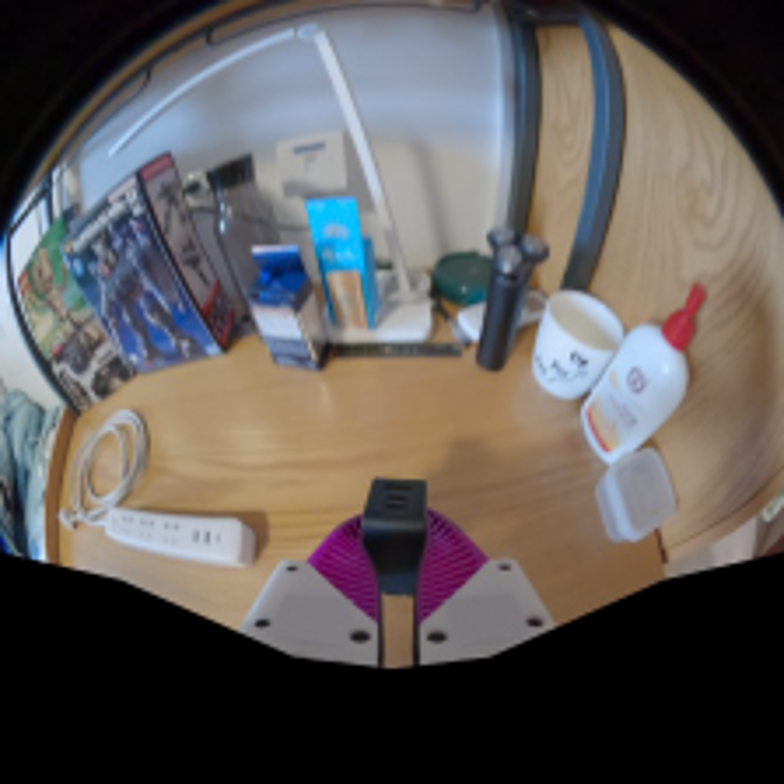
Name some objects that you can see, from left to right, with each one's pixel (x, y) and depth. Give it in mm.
1. white power strip: [180, 537]; 211 mm
2. model kit box: [183, 264]; 274 mm
3. clear plastic container: [243, 218]; 257 mm
4. model kit box: [281, 302]; 276 mm
5. light blue box: [334, 222]; 252 mm
6. white desk lamp: [404, 316]; 372 mm
7. green round container: [460, 278]; 400 mm
8. white power strip: [533, 306]; 389 mm
9. white mug: [575, 337]; 248 mm
10. white bottle with red cap: [645, 379]; 182 mm

